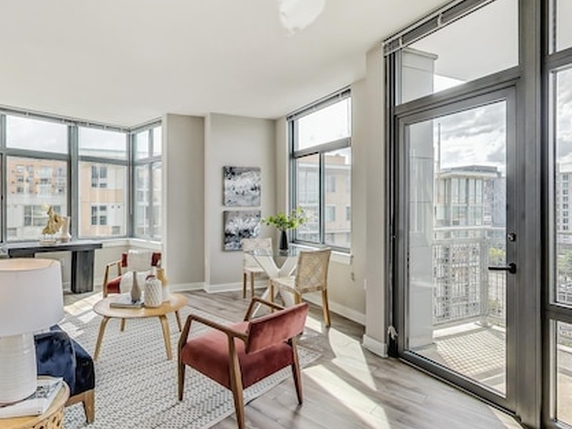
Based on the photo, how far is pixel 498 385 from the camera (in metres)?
2.75

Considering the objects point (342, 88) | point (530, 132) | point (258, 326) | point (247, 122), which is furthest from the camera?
point (247, 122)

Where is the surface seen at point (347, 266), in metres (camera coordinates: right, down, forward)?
(0.72, 0.65, 4.82)

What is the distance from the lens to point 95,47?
3359 millimetres

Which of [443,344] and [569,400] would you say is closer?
[569,400]

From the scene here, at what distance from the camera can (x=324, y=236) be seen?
546 cm

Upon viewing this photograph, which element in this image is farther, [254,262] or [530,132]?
[254,262]

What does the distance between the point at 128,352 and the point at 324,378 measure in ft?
5.70

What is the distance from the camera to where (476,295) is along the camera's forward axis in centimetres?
300

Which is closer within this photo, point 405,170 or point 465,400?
point 465,400

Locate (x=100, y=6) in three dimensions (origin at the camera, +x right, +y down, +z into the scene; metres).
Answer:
(-1.36, -1.53, 2.73)

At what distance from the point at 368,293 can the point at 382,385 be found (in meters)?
0.98

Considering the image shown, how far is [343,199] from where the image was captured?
16.8ft

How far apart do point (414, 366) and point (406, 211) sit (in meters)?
1.29

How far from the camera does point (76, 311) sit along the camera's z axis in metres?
4.47

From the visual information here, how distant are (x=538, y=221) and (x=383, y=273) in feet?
4.27

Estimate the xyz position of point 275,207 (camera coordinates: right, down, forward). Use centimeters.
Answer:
(-21, -10, 634)

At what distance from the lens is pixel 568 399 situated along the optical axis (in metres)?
2.44

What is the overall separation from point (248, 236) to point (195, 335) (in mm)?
2463

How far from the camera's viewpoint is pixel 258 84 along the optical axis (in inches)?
181

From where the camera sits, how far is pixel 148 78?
4.23 meters

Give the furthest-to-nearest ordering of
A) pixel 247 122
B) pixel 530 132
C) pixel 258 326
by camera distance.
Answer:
1. pixel 247 122
2. pixel 530 132
3. pixel 258 326

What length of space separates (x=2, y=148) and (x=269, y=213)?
414cm
